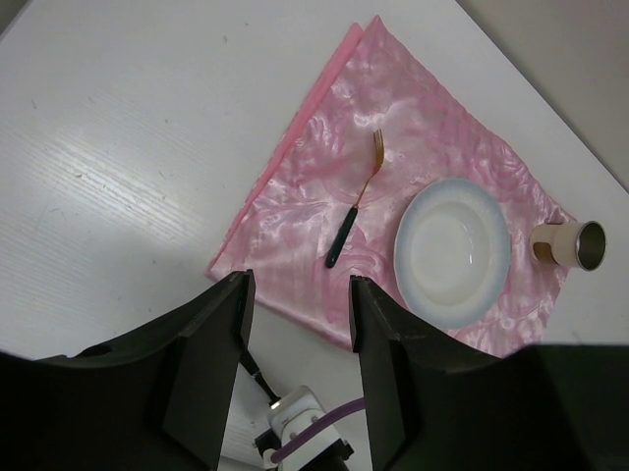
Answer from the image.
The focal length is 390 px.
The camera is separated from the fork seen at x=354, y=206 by forty-nine centimetres.
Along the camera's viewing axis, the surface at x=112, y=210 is thirty-nine centimetres out.
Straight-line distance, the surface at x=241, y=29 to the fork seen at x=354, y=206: twenty-five centimetres.
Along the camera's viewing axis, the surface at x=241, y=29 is forty-four centimetres out.
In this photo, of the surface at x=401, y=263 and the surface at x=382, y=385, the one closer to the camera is the surface at x=382, y=385.
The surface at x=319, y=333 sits forty-eight centimetres from the camera.
